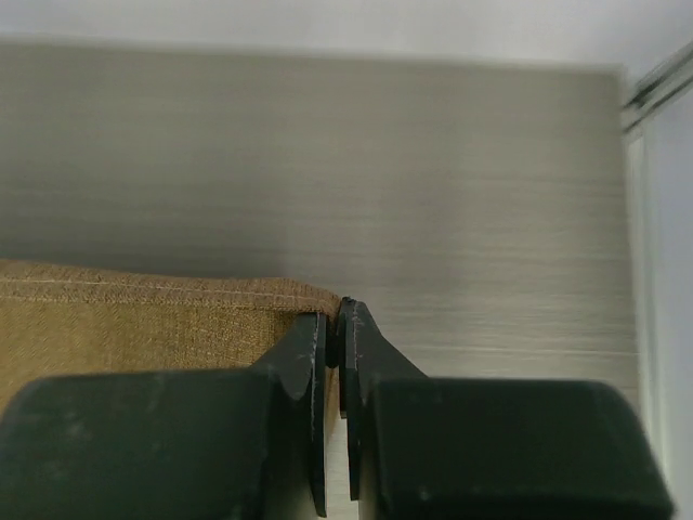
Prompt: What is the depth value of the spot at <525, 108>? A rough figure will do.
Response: approximately 484 mm

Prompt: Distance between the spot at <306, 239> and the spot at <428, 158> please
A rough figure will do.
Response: approximately 162 mm

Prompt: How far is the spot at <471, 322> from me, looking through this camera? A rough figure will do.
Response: approximately 437 mm

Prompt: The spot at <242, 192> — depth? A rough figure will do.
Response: approximately 459 mm

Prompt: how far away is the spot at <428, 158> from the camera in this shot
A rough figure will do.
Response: approximately 470 mm

